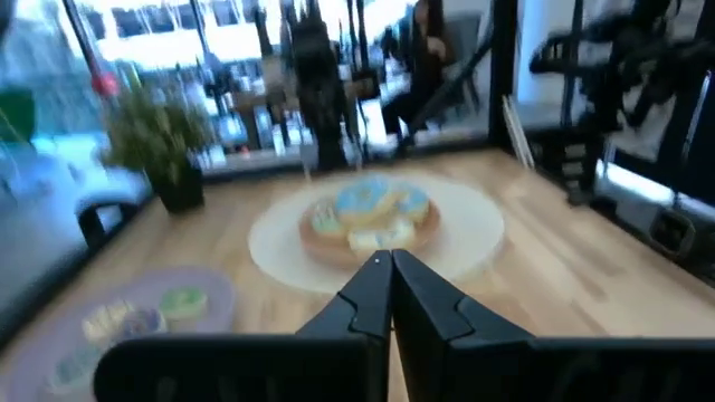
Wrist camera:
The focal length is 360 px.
**Suppose this picture is shown in a mirrored, selfie-style preview. Does the blue-iced donut at (363, 200) appear on the left or right side of the tiny green donut at (184, 300)?**
Left

**Which direction word would guide someone correctly about where the tiny green donut at (184, 300) is relative to the blue-iced donut at (363, 200), right or left?**
Left

